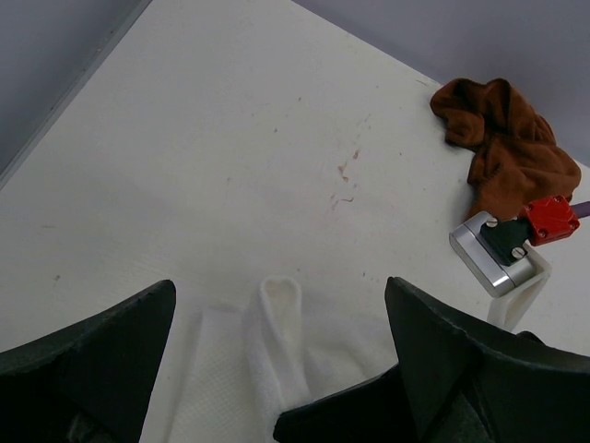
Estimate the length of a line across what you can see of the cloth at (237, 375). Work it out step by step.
Real span: about 18.7 cm
Opposite edges: (175, 415), (343, 309)
Span in pixels = sqrt((343 - 175)^2 + (415 - 309)^2) = 199 px
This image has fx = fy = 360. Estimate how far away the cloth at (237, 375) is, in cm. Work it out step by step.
Distance = focal length * real span / span in pixels = 360 * 18.7 / 199 = 33.8 cm
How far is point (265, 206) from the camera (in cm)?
39.7
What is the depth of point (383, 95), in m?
0.514
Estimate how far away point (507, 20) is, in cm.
47.0
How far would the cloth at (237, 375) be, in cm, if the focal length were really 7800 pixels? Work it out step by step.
Distance = focal length * real span / span in pixels = 7800 * 18.7 / 199 = 733.0 cm
